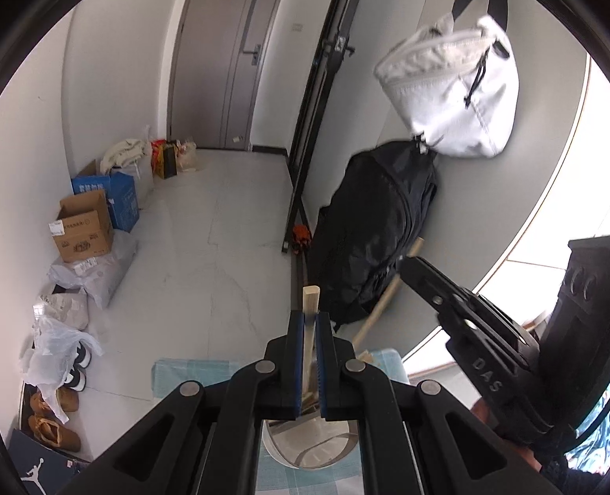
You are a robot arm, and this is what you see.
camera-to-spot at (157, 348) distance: 68 centimetres.
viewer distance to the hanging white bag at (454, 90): 22 centimetres.
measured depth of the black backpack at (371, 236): 44 centimetres.
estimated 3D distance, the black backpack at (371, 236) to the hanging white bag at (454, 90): 30 centimetres.
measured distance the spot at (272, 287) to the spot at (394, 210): 73 centimetres.
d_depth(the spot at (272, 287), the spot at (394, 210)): 62 centimetres.
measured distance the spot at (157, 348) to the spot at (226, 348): 26 centimetres.
